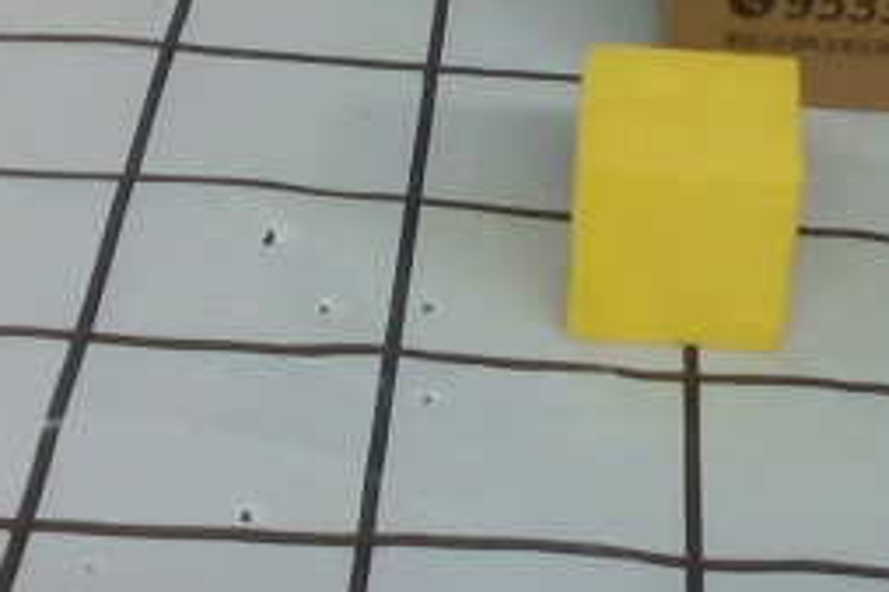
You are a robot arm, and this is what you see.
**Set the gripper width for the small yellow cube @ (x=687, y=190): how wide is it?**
36 millimetres

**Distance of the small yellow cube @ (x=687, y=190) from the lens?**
328 millimetres

